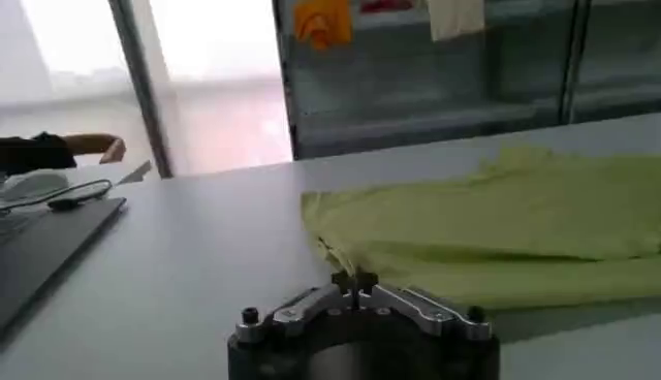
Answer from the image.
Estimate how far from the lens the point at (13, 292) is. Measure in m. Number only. 0.31
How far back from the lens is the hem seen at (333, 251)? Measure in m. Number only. 0.34
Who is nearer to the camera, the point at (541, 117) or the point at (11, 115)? point at (541, 117)
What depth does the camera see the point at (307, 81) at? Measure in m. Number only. 1.49
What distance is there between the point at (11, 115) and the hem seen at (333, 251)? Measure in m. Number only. 2.07
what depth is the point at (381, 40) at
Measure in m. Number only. 1.46
